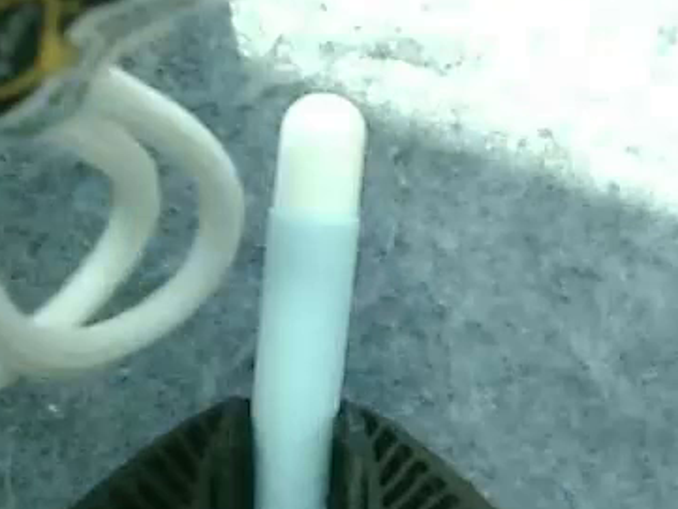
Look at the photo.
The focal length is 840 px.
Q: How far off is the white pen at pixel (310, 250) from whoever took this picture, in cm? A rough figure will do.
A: 12 cm
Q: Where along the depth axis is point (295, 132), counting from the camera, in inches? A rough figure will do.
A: 5 in
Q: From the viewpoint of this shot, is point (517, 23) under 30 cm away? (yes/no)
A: yes
